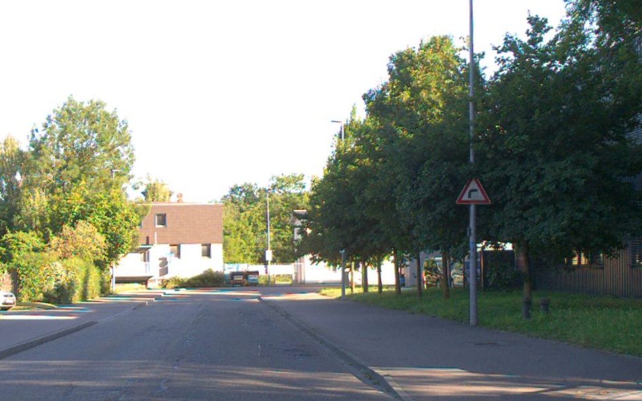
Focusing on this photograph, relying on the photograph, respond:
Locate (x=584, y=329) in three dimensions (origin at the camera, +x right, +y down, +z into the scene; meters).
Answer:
(4.69, 2.20, 19.47)

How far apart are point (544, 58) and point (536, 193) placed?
3.29 m

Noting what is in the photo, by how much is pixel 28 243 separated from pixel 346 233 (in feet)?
85.1

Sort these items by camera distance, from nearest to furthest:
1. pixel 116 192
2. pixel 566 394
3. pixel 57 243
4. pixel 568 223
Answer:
pixel 566 394
pixel 568 223
pixel 57 243
pixel 116 192

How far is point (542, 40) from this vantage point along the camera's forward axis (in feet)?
92.6

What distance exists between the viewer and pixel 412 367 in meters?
15.0

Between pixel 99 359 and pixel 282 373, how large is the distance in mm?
3811

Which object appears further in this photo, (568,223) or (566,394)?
(568,223)

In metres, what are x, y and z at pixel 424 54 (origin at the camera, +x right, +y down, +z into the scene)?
(3.45, -4.62, 36.51)

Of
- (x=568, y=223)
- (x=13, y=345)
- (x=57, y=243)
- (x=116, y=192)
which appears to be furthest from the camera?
(x=116, y=192)

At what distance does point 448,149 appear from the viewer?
2785 centimetres

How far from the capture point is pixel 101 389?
12952 millimetres

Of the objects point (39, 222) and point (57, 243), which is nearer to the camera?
point (57, 243)

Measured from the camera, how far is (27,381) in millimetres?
14201

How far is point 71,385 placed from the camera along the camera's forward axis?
44.3ft

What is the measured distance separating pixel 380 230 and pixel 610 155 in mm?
18582

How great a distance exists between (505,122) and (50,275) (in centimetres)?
3277

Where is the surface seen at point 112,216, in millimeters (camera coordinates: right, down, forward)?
(-13612, 973, 69868)

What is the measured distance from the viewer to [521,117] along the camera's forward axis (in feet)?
84.2

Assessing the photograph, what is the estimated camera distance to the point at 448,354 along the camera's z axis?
17213 mm

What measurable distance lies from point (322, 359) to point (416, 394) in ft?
16.8

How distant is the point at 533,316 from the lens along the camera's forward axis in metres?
23.4

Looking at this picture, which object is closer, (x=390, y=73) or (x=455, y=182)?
(x=455, y=182)
